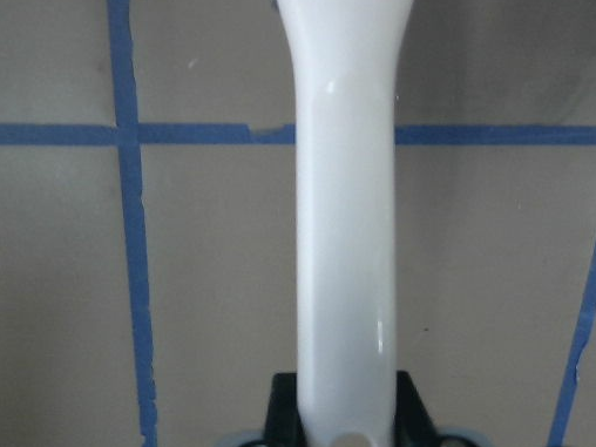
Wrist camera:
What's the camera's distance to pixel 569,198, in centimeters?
roughly 27.8 centimeters
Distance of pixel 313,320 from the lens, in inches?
roughly 5.1 inches
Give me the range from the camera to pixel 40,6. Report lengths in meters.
roughly 0.225 meters
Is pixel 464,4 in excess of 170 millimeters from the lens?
yes
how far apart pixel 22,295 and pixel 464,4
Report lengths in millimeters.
roughly 253 millimeters
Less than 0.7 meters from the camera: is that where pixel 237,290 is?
yes
